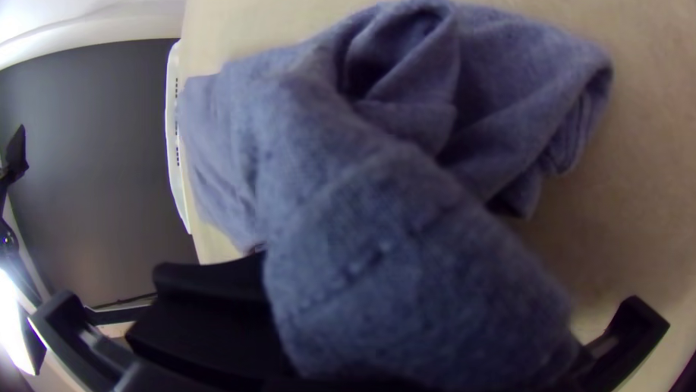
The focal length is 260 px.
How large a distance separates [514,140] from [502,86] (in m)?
0.013

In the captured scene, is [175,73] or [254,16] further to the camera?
[175,73]

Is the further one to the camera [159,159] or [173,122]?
[159,159]

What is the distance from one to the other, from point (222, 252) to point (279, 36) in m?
0.347

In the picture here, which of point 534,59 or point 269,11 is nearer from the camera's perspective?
point 534,59

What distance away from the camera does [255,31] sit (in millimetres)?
161

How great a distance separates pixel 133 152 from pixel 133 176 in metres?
0.144

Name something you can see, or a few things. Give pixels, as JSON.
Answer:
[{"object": "cloth", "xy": [412, 241]}]

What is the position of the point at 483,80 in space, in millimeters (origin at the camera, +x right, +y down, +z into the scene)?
(31, -25, 49)

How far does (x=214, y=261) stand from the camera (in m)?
0.466

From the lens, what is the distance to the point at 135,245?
1.242 metres

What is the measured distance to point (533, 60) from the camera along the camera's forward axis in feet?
0.131

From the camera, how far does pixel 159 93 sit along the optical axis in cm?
111.2

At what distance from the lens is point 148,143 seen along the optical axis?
115.9 centimetres

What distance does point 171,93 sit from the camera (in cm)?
76.8

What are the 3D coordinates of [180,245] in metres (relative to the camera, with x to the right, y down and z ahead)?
(-1.137, 0.373, 1.494)

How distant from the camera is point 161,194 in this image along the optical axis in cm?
130.8

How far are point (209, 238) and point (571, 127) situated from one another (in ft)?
1.692
